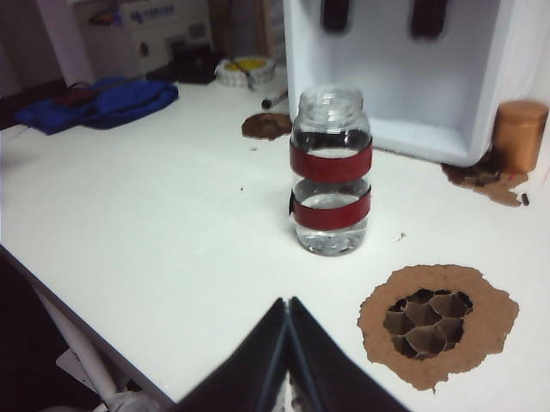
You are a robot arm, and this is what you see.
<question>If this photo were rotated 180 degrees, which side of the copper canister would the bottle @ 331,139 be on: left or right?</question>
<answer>right</answer>
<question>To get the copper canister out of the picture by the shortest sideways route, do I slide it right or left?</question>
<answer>right</answer>
